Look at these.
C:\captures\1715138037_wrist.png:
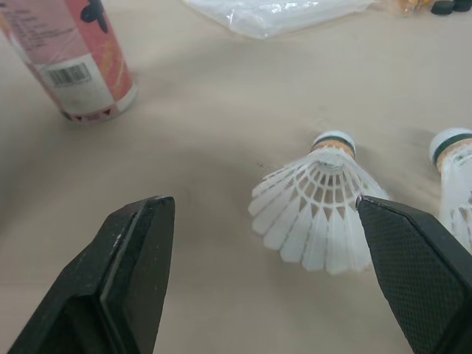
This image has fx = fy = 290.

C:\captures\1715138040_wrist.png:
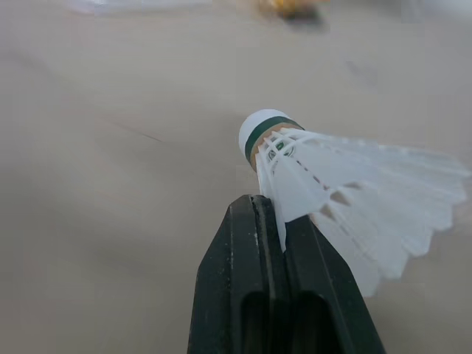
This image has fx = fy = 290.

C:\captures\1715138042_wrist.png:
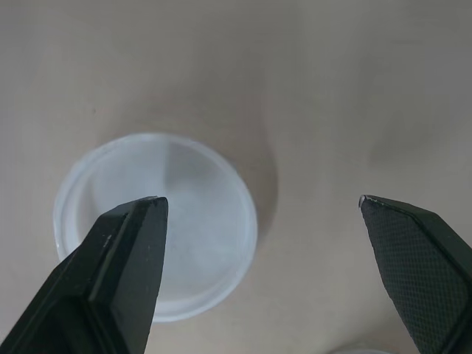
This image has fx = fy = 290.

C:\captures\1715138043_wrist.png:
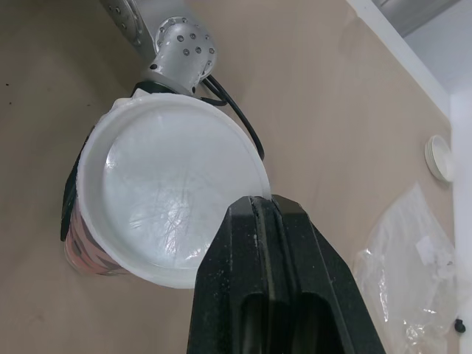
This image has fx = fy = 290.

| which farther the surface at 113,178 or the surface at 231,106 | surface at 231,106 |
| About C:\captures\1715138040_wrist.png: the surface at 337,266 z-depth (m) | 0.063 |
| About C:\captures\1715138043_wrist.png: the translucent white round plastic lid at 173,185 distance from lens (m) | 0.108 |
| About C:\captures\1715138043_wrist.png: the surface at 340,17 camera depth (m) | 0.564 |
